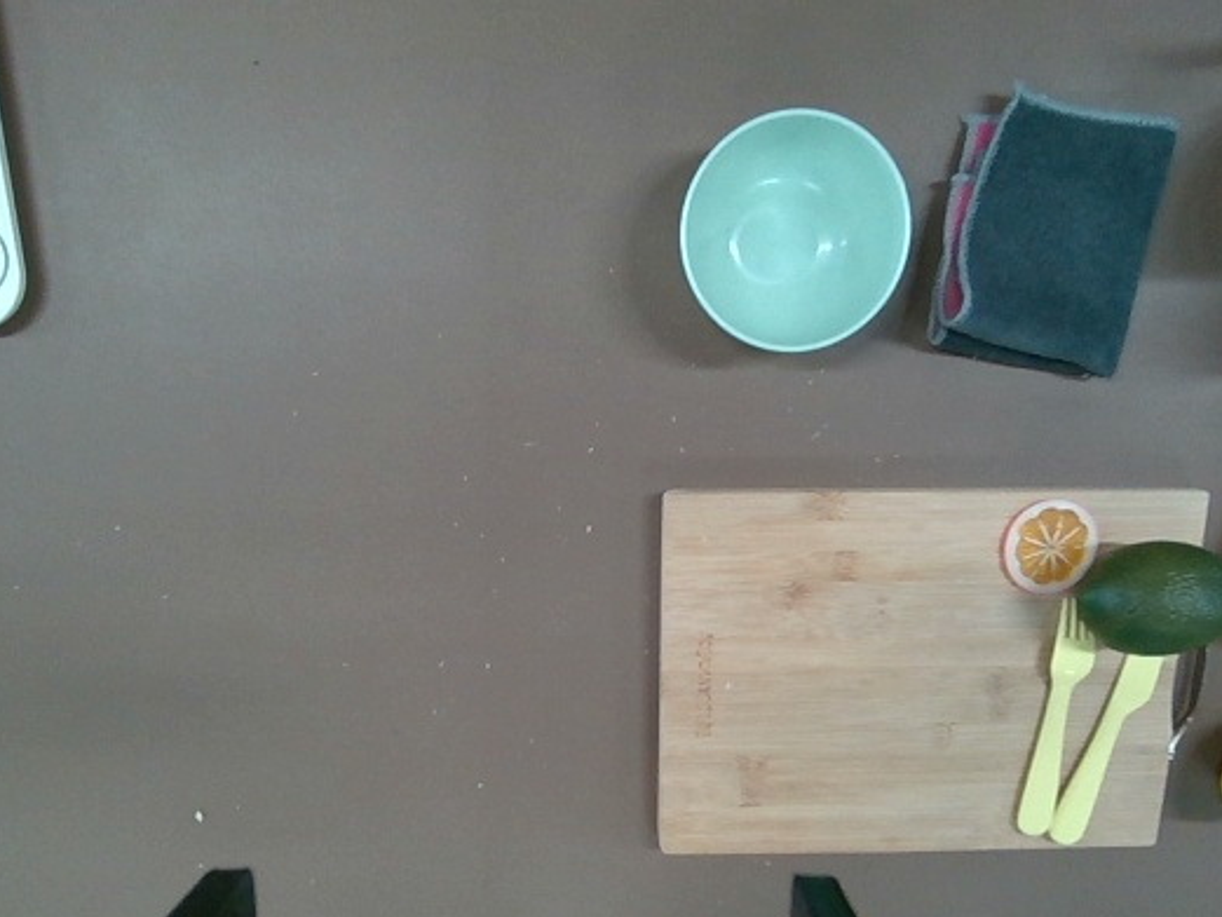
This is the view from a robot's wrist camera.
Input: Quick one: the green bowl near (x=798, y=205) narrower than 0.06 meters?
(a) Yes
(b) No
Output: b
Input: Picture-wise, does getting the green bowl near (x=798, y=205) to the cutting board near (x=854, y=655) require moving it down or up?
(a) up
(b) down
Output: b
